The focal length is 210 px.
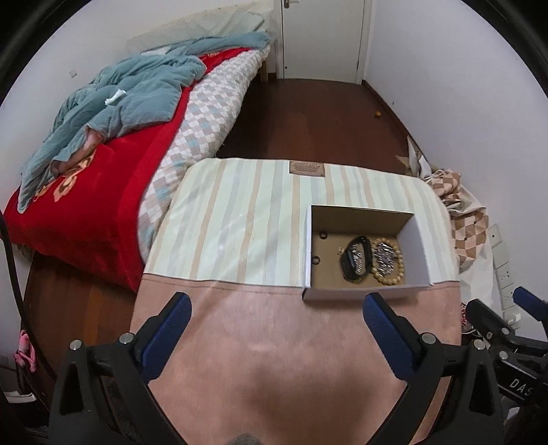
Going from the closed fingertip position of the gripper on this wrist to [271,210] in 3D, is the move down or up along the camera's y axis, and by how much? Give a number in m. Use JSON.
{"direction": "up", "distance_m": 0.074}

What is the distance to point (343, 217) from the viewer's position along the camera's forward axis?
30.8cm

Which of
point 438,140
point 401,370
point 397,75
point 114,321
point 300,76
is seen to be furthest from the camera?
point 300,76

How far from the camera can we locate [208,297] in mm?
297

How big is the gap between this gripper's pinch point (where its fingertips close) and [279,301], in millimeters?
176

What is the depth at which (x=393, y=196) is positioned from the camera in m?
0.38

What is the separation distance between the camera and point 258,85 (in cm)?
172.7

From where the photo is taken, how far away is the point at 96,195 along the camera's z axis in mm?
343

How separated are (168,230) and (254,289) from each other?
0.20 m

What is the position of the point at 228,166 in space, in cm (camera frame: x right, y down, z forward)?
(-10.4, -14.5, 43.7)

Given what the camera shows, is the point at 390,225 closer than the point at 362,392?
No

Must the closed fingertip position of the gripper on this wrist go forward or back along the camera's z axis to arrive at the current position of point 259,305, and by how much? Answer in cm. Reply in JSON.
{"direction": "forward", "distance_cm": 16.1}

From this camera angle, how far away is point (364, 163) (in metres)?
1.10

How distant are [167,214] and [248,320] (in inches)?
10.19

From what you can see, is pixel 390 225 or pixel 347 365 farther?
pixel 390 225

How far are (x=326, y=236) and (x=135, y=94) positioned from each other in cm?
74.6

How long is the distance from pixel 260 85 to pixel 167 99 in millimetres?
1656

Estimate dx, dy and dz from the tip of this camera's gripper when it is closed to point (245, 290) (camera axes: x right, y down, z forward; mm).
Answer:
(-45, 52, 172)

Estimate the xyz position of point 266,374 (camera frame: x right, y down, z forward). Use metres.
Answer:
(-0.013, 0.194, 0.240)

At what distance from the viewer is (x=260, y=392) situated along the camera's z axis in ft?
0.74

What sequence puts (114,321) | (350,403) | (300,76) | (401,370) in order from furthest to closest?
(300,76) → (114,321) → (350,403) → (401,370)

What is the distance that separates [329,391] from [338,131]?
4.655ft

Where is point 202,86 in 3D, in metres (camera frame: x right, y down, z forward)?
(-0.289, -0.575, 0.639)

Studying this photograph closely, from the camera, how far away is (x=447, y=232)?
1.100 ft

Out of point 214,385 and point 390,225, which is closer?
point 214,385

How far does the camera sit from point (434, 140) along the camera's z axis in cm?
89.4

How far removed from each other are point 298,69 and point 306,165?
2050 mm
